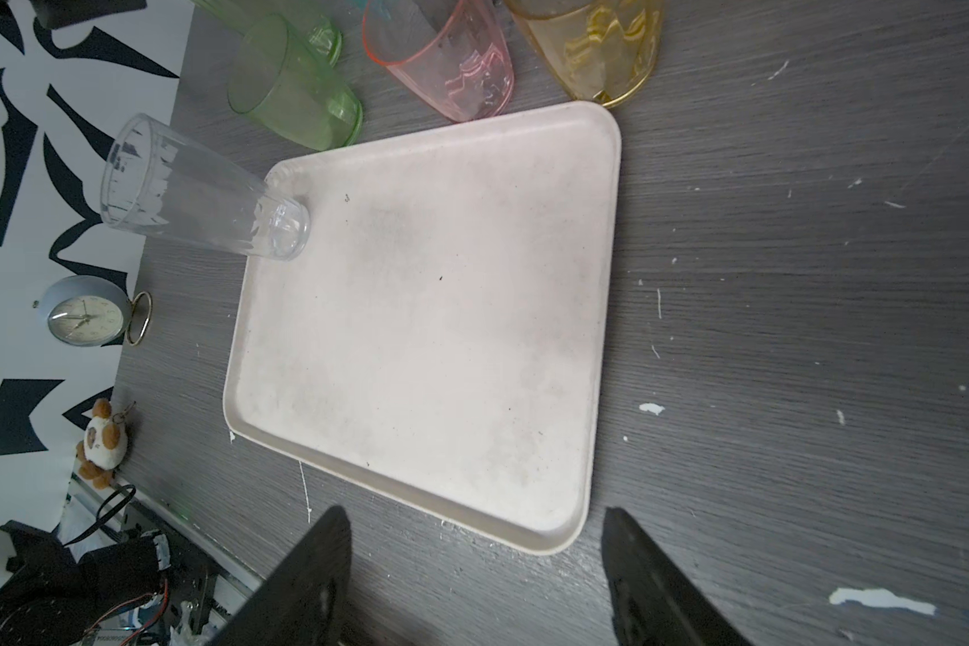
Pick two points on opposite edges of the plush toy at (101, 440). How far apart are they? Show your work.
Actual size ~ 5.8 cm
Edge pixels: (85, 433), (125, 450)
Size in pixels = sqrt((125 - 85)**2 + (450 - 433)**2) = 43 px
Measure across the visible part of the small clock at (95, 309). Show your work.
Actual size ~ 8.7 cm
Edge pixels: (95, 276), (95, 345)
Size in pixels = 345 - 276 = 69 px
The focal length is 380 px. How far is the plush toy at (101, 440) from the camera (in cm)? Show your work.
Depth = focal length * actual size / size in pixels = 380 * 5.8 / 43 = 51.3 cm
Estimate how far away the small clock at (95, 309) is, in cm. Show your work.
Depth = focal length * actual size / size in pixels = 380 * 8.7 / 69 = 47.9 cm
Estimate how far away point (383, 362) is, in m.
0.316
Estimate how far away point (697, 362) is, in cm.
21.2
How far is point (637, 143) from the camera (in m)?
0.246
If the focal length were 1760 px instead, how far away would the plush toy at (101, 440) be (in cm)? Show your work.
Depth = focal length * actual size / size in pixels = 1760 * 5.8 / 43 = 237.4 cm
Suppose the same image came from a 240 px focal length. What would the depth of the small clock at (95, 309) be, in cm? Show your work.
Depth = focal length * actual size / size in pixels = 240 * 8.7 / 69 = 30.3 cm
